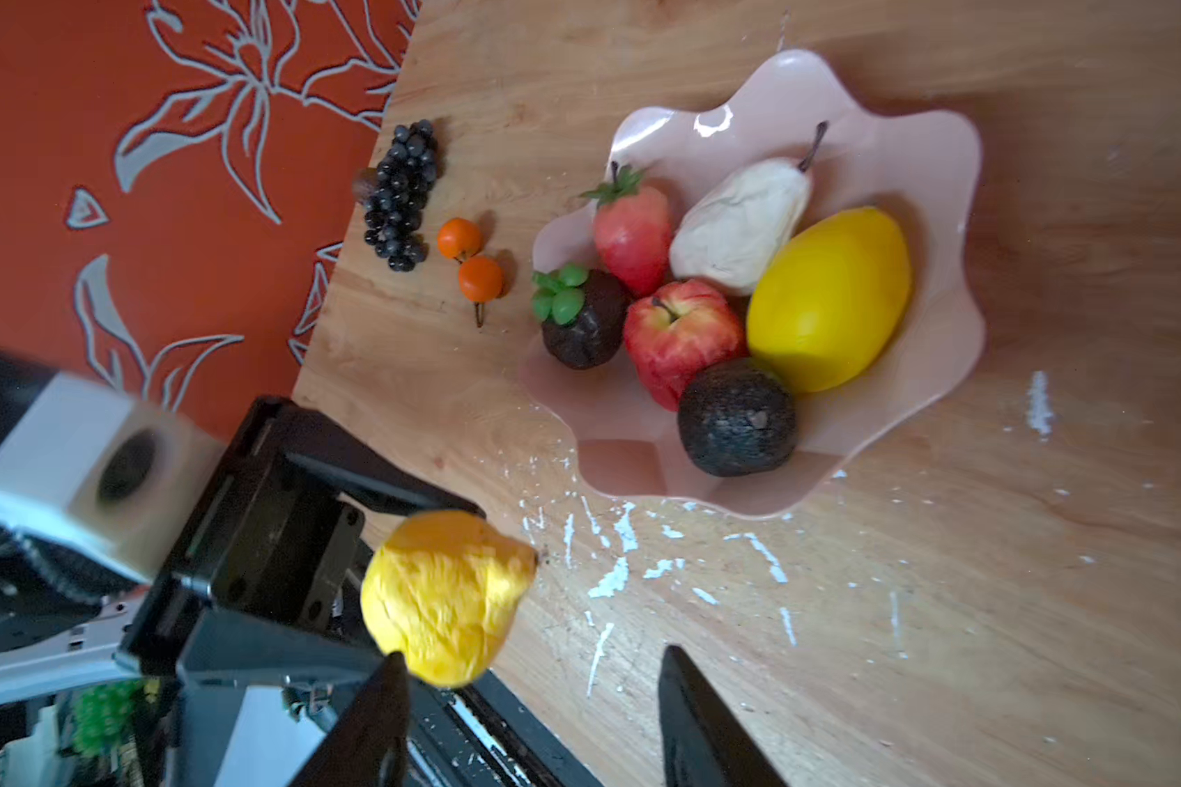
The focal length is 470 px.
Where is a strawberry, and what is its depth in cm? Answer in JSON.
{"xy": [632, 232], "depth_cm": 28.9}
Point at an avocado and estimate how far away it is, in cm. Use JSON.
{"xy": [736, 420], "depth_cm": 20.6}
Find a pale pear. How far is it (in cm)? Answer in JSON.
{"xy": [736, 216], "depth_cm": 25.3}
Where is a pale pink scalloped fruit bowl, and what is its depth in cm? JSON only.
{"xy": [954, 145], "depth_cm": 20.8}
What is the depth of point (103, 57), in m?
0.504
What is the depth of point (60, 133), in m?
0.497
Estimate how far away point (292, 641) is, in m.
0.155
